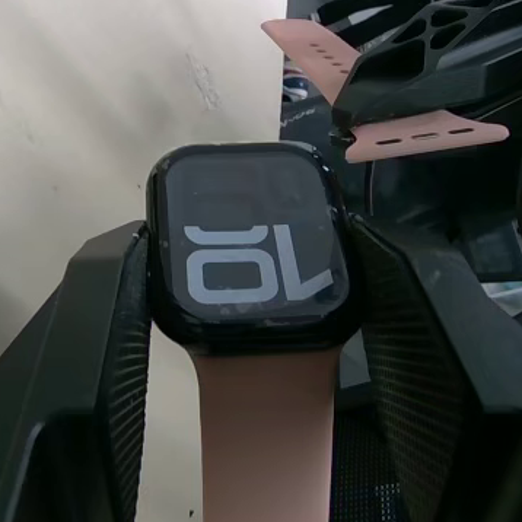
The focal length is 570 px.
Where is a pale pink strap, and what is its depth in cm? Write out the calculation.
Position in the image: (264, 406)
Endpoints: (201, 446), (331, 439)
Span in the image = √((331 - 201)² + (446 - 439)²) = 130 px
Physical span ≈ 2.1 cm
Depth = focal length × physical span / span in the image = 570 × 2.1 / 130 = 9.2 cm
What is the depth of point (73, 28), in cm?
17.1
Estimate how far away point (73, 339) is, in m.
0.07
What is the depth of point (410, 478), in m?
0.07
